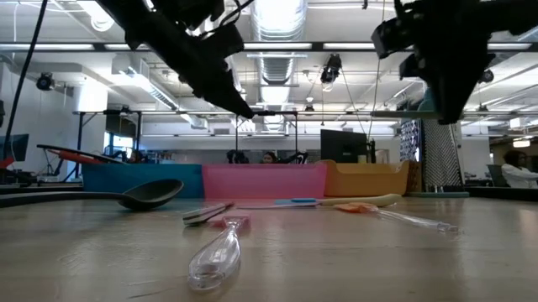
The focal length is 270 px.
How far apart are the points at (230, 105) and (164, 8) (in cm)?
17.3
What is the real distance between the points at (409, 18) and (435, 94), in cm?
9.9
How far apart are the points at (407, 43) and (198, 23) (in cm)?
30.0
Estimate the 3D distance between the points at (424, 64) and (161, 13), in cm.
36.2
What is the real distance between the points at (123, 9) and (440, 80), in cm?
42.5
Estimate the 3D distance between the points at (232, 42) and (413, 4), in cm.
23.7
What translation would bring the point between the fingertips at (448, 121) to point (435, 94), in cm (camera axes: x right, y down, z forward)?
-1.0, -3.3, 0.7
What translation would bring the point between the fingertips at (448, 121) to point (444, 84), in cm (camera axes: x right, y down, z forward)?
-1.6, -3.9, -1.7
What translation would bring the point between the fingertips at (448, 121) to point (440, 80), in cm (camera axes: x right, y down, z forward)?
-1.5, -4.5, -0.9
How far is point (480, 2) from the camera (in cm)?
22.9
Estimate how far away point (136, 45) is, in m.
0.418
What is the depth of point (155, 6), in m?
0.411
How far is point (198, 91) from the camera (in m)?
0.345
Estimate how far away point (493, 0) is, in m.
0.228
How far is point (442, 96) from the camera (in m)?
0.313
